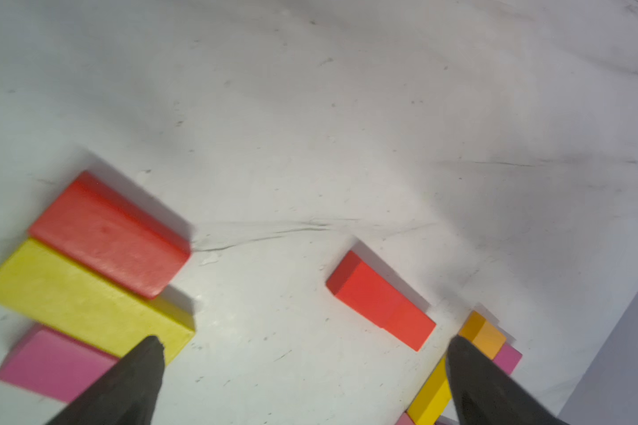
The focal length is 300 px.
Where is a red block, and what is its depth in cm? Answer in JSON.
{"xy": [92, 226], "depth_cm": 13.1}
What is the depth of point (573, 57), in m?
0.266
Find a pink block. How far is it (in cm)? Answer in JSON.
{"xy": [50, 364], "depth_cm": 13.8}
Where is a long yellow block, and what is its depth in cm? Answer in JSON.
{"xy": [432, 399], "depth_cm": 29.4}
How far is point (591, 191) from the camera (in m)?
0.350
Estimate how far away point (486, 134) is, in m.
0.244
